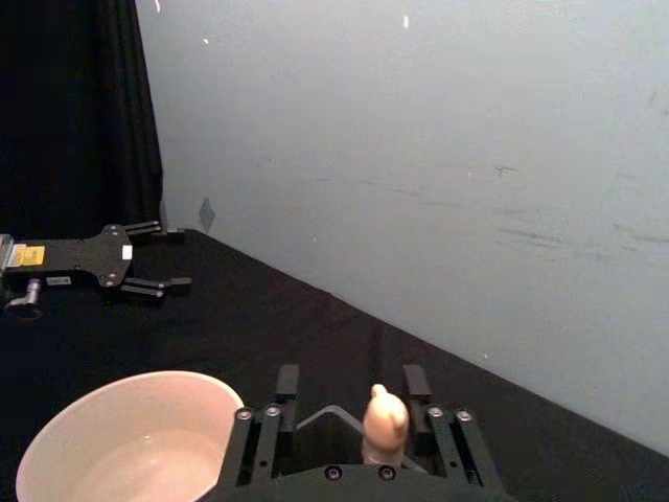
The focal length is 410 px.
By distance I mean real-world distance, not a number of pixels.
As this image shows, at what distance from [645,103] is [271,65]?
0.470m

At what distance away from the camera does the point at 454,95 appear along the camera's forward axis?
16.34 inches

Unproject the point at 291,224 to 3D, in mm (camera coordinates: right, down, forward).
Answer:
(-66, -43, 659)

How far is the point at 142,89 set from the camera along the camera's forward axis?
901 millimetres

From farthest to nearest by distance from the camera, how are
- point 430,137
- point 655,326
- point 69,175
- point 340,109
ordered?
point 69,175
point 340,109
point 430,137
point 655,326

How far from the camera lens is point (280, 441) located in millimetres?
127

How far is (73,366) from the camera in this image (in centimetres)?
43.6

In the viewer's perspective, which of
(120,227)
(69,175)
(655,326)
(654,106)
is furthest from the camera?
(69,175)

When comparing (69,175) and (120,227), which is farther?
(69,175)

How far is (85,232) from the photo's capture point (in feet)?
3.112

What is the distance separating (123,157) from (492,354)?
85.8 cm

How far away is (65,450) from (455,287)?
0.384 meters

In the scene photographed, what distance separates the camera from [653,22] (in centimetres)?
29.6

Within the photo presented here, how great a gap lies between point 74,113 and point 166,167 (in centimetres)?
21.1

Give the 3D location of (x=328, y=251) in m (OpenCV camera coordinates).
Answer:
(-0.005, 0.000, 0.609)

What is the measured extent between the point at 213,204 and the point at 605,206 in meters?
0.675

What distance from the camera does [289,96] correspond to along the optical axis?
593 mm

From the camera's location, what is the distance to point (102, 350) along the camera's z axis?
46.6 cm

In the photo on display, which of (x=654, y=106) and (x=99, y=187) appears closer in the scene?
(x=654, y=106)

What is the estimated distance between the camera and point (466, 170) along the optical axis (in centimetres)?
42.5

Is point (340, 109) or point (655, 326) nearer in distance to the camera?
point (655, 326)

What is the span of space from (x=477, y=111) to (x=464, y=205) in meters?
0.095

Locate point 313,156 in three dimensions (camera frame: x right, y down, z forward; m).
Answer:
(-0.027, -0.135, 0.586)
